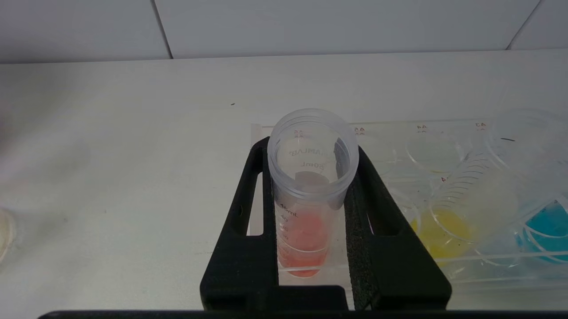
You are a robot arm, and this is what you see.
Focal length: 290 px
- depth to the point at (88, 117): 27.4 cm
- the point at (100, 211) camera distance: 21.5 cm
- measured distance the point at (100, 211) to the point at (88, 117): 11.0 cm
